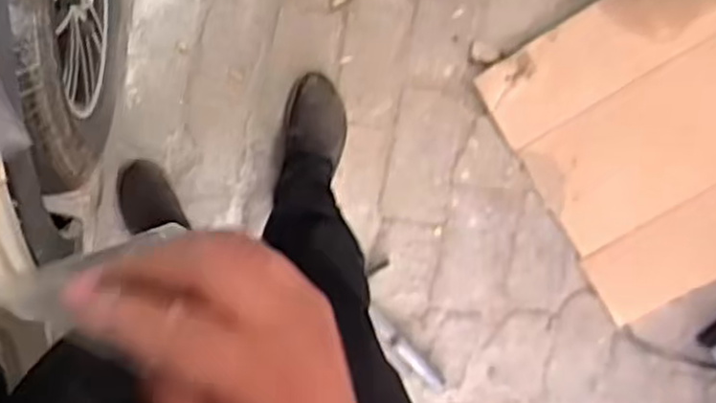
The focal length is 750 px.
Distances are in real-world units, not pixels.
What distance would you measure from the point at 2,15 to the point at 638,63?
109.8 centimetres

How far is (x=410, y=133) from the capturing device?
1.34 meters

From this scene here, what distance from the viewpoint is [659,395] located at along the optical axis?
5.096 ft

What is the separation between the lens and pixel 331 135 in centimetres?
127.7

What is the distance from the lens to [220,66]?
4.163 ft

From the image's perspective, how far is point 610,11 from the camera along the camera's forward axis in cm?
134.9

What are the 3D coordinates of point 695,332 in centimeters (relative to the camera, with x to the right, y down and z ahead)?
(59.6, 23.0, 149.2)

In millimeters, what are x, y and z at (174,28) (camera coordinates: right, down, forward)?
(-319, -300, 1237)

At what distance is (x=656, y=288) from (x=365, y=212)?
542 mm

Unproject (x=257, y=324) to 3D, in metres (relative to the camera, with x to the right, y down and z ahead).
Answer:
(-0.041, 0.048, 0.294)

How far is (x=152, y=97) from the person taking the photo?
49.38 inches

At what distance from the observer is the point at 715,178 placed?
1385 mm

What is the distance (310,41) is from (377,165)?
9.89 inches

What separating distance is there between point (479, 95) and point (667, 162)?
0.34 m

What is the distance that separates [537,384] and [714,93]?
60.7cm

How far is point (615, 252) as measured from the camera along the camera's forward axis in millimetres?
1431

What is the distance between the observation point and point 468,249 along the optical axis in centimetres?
141.3

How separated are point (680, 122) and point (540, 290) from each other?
0.38m
